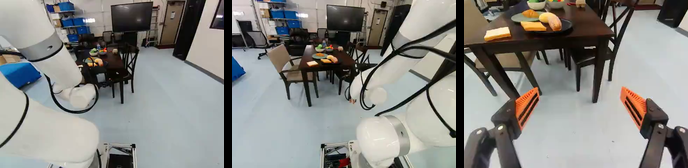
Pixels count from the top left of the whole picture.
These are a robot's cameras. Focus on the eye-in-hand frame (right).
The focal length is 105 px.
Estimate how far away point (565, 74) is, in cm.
134.6
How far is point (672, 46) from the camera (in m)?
1.848
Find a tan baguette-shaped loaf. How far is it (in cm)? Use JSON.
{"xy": [554, 22], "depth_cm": 55.7}
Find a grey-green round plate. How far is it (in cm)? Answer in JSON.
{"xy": [519, 18], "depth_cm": 74.7}
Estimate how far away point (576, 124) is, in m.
0.905
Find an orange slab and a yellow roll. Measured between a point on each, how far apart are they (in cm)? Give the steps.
Orange slab: at (533, 26), depth ≈ 56.2 cm
Yellow roll: at (545, 17), depth ≈ 64.2 cm
Gap across the image ≈ 9.6 cm
Depth gap = 64.2 - 56.2 = 8.0 cm
Total distance = √(gap across the image² + depth gap²) = √(9.6² + 8.0²) = 12.5 cm
